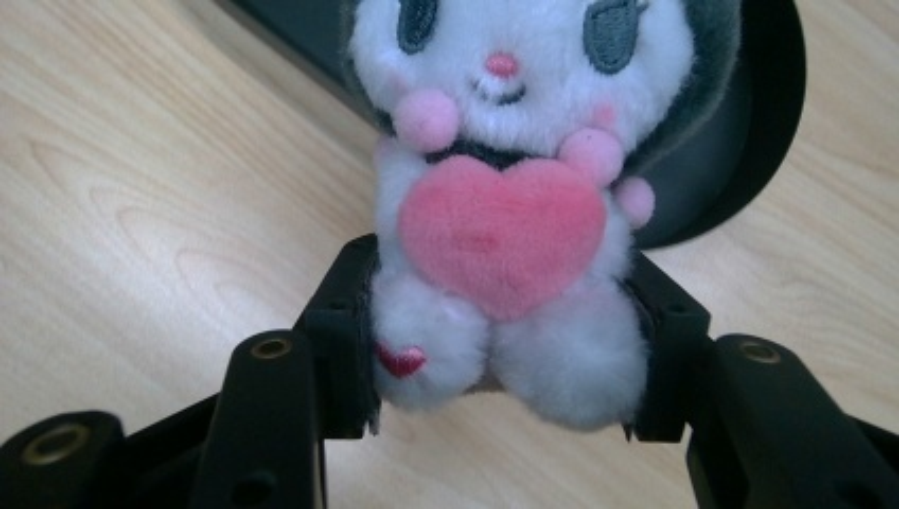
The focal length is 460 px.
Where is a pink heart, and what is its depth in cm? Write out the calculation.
Position in the image: (501, 230)
Endpoints: (460, 293), (540, 160)
Apparent size = √((540 − 460)² + (293 − 160)²) = 155 px
Physical size ≈ 2.4 cm
Depth = focal length × physical size / apparent size = 460 × 2.4 / 155 = 7.1 cm
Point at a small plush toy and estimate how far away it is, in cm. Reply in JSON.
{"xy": [596, 107], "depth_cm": 7.1}
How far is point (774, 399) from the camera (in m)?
0.060
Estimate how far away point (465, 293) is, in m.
0.074
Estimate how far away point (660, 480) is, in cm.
19.9
